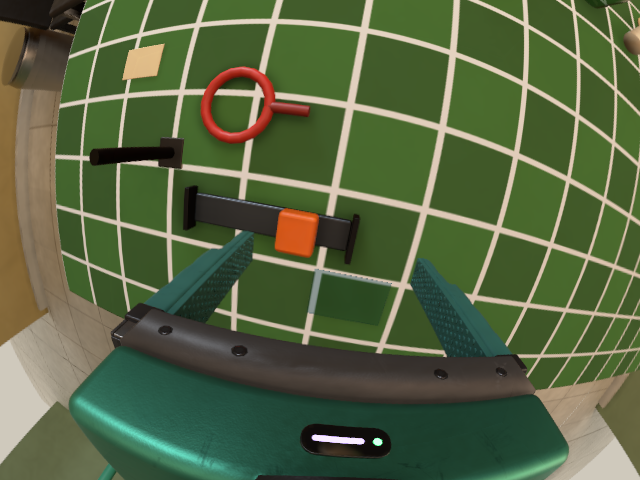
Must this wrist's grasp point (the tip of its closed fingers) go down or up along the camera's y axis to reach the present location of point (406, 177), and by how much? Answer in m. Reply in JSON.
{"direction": "up", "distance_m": 0.101}

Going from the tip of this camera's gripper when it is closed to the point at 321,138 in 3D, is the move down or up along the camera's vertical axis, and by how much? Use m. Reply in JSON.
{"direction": "up", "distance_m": 0.152}

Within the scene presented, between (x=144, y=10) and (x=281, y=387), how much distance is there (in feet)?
1.982

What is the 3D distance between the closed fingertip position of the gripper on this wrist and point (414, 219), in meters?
0.206

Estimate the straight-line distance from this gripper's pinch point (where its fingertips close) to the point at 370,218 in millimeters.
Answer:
182

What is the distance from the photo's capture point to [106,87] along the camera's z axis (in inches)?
13.39

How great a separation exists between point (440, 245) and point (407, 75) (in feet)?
0.819

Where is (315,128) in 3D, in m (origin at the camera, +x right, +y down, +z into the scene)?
(-0.006, -0.151, 0.344)

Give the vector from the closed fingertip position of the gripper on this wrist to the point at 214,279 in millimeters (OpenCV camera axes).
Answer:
(-67, 6, -73)

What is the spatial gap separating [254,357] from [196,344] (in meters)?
0.017

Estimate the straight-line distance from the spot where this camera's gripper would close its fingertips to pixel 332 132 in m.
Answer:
0.210

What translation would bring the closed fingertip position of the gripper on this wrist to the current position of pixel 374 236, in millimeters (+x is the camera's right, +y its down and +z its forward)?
(66, -20, 172)

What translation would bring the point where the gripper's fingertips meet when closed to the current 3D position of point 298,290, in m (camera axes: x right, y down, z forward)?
(-0.045, 0.064, 0.209)

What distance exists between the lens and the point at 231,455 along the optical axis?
37mm

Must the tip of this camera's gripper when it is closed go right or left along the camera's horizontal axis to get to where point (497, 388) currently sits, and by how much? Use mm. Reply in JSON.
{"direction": "right", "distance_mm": 42}

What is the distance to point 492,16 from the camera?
0.255 meters

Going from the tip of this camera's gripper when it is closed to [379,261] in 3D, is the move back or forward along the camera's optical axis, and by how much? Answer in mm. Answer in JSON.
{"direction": "forward", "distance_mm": 183}

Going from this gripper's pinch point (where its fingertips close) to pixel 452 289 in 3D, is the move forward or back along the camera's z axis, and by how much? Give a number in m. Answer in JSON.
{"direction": "back", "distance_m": 0.057}

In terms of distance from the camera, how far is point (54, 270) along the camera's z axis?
59.13 inches

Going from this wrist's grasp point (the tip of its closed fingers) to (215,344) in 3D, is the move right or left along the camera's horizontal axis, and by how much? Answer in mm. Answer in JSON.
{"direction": "left", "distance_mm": 41}
